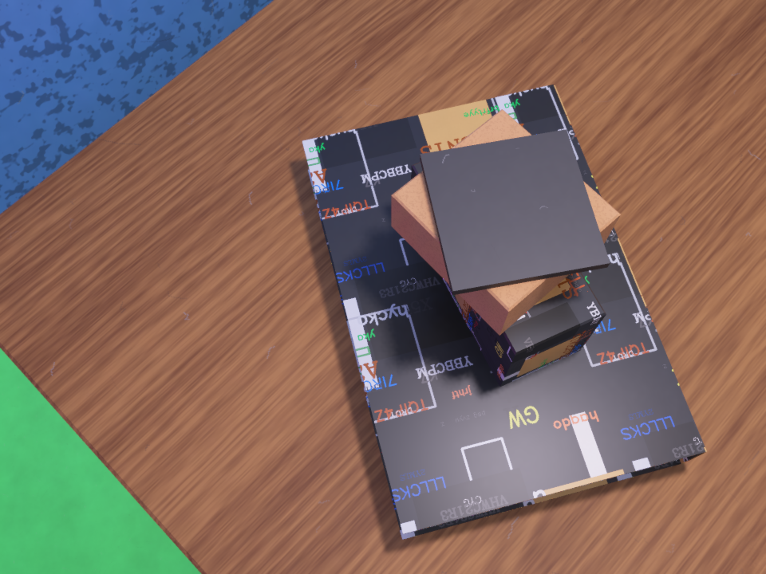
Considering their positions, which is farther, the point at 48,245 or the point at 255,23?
the point at 255,23

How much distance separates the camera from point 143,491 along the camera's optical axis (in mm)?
356

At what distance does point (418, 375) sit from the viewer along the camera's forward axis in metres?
0.346

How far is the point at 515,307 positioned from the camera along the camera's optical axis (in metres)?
0.281

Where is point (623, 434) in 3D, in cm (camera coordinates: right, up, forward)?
(10.3, -6.3, 33.5)

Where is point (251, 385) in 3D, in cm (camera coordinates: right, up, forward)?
(-6.3, -4.7, 37.4)

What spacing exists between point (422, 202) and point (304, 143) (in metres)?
0.119

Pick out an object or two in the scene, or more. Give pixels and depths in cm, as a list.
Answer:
- book (442,368): 34.7 cm

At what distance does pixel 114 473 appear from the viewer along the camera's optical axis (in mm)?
361

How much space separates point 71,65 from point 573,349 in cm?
34.0

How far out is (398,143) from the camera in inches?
15.40

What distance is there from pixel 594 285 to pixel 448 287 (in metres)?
0.068

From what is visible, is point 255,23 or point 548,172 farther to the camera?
point 255,23

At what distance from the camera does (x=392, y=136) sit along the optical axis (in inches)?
15.46

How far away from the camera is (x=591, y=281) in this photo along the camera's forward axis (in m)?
0.362

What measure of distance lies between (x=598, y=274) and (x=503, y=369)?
0.074 metres

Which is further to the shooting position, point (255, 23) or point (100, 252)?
point (255, 23)

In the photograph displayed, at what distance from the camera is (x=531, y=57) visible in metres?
0.445
